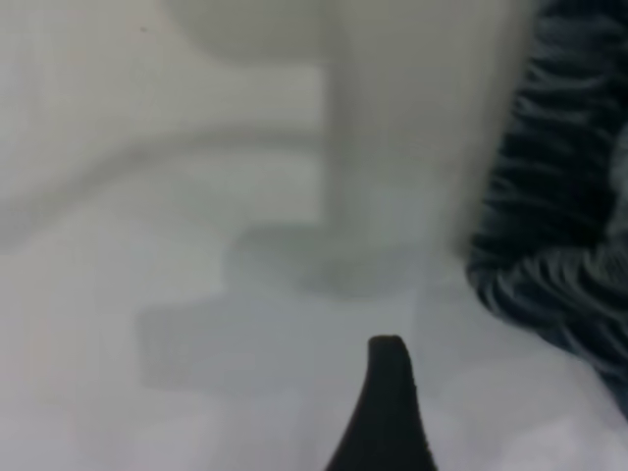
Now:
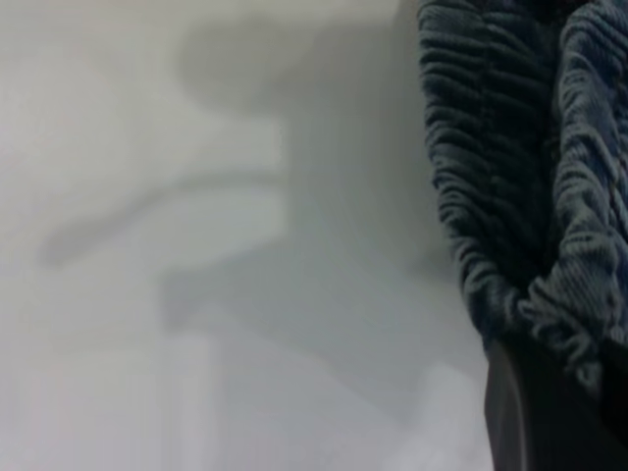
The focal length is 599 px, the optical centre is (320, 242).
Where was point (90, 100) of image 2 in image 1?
out of view
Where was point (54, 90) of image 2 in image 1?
out of view
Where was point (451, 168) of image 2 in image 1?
moved
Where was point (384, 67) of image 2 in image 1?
out of view
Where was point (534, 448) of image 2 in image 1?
on the gripper
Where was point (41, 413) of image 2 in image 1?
out of view
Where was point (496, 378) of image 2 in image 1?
on the gripper
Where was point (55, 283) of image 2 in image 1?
out of view
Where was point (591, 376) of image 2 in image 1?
on the gripper
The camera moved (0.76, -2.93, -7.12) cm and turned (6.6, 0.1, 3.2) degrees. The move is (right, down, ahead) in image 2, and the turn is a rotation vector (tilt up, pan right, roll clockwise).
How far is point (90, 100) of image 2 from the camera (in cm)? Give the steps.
In image 1: out of view, so can't triangulate
Estimated depth: about 19.4 cm
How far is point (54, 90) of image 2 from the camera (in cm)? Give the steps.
In image 1: out of view, so can't triangulate
Estimated depth: about 19.2 cm
